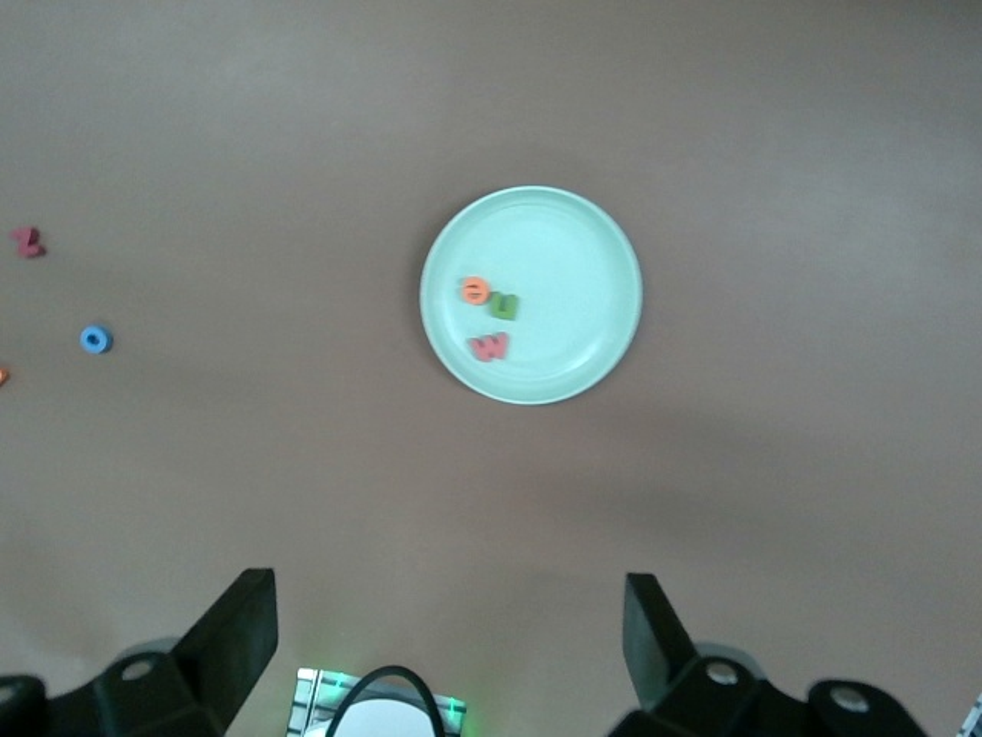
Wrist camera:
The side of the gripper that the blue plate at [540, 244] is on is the right.
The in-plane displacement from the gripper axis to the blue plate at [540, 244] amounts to 6 cm right and 13 cm up.
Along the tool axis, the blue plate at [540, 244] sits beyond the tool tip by 40 cm.
